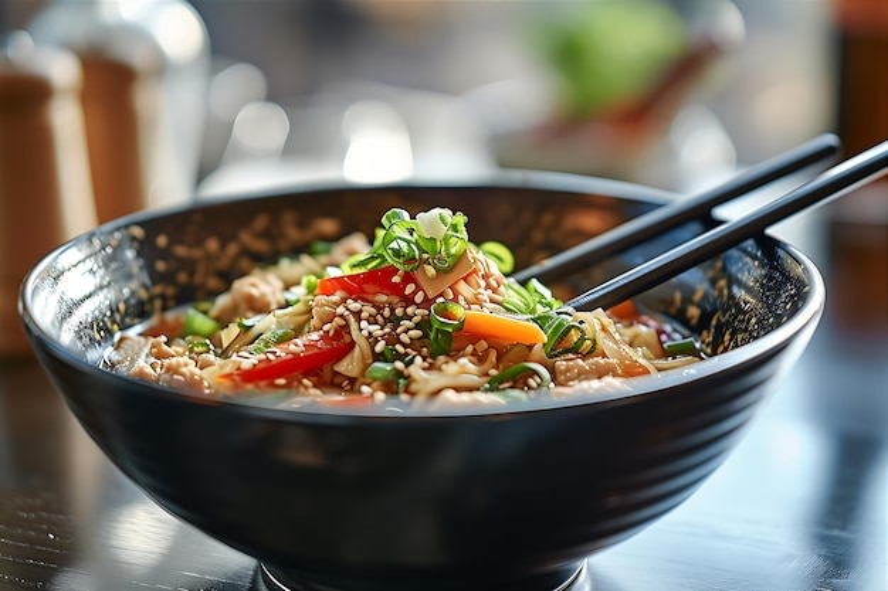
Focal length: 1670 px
What's the as-the-crow-flies distance from the orange carrot slice seen at (502,328) to the green onion garnish seen at (517,373)? Reply in plain English.
The orange carrot slice seen at (502,328) and the green onion garnish seen at (517,373) are 1.5 cm apart.
Is the chopstick seen at (680,210) or is the green onion garnish seen at (517,373) the farther one from the camera? Reply in plain English.
Between the chopstick seen at (680,210) and the green onion garnish seen at (517,373), the object deeper in the scene is the chopstick.
Next, the distance between the chopstick seen at (680,210) and the red bell pepper slice seen at (294,357). Reply in plain English.
The 3D distance between the chopstick seen at (680,210) and the red bell pepper slice seen at (294,357) comes to 11.6 cm.
Let me know whether the red bell pepper slice seen at (294,357) is farther from the camera than 24 cm. (yes/no)
yes
What depth would a depth sensor at the camera report for the orange carrot slice seen at (502,328)? Reply in plain English.
The orange carrot slice seen at (502,328) sits 38.2 cm from the camera.
What's the camera's distance to pixel (666,228)? Reply in plain English.
The picture puts pixel (666,228) at a depth of 43.7 cm.
Which one is more in the foreground, pixel (779,277) or pixel (440,194)? Reply in plain English.
Checking pixel (779,277) against pixel (440,194), the one with less depth is pixel (779,277).
Please report the distance between the lens and pixel (553,235). Reply in plain English.
The z-distance from the camera to pixel (553,235) is 48.1 cm.
